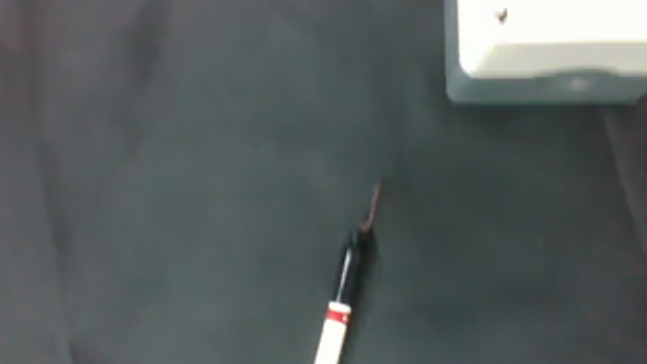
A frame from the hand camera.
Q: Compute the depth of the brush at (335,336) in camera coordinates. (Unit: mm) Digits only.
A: 313
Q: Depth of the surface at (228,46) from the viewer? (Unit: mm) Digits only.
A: 336
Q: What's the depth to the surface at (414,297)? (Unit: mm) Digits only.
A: 319
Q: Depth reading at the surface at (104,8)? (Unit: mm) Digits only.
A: 339
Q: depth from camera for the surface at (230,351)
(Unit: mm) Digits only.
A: 317
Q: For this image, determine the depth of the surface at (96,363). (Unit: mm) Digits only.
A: 318
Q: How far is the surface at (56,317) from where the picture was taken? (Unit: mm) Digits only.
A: 321
